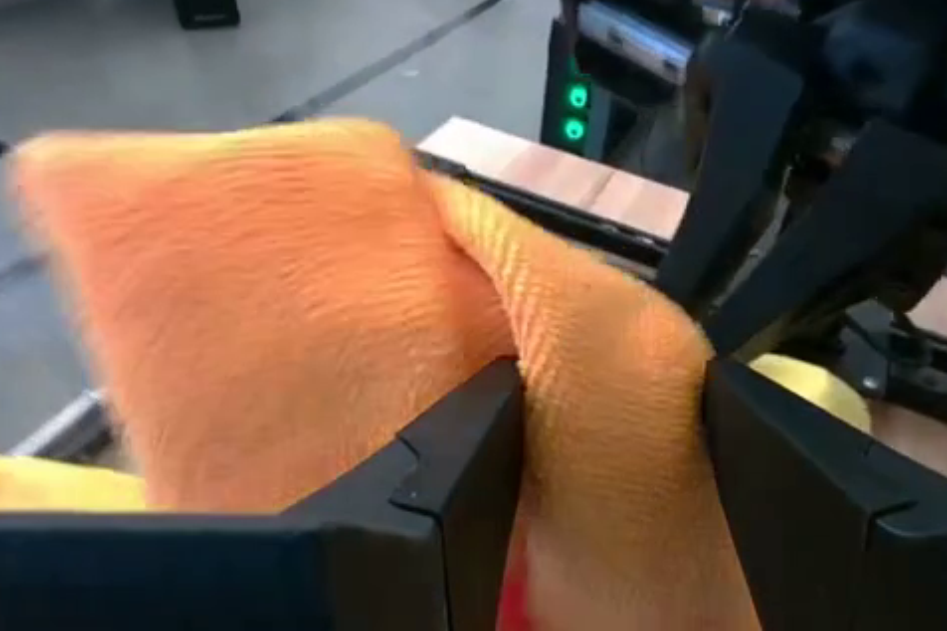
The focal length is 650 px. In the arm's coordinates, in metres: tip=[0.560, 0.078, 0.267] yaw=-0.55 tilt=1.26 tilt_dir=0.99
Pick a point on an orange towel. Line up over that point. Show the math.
Orange towel: at (589, 415)
Going straight down, the gripper lands at: (623, 391)
Gap right in the image ≈ -0.006 m
Gap up in the image ≈ -0.011 m
Image right, in the arm's axes = (cos(yaw), sin(yaw)) = (cos(-0.55), sin(-0.55)) = (0.853, -0.523)
Image up, in the arm's axes = (-sin(yaw), cos(yaw)) = (0.523, 0.853)
Move = gap right × image right + gap up × image up = -0.006 × (0.853, -0.523) + (-0.011) × (0.523, 0.853) = (-0.011, -0.006) m
Goal = tip + move = (0.560, 0.078) + (-0.011, -0.006) = (0.549, 0.072) m
Distance to move = √((-0.011)² + (-0.006)²) = 0.013 m
Lined up before moving (within 0.02 m)? 0.013 < 0.02, so yes
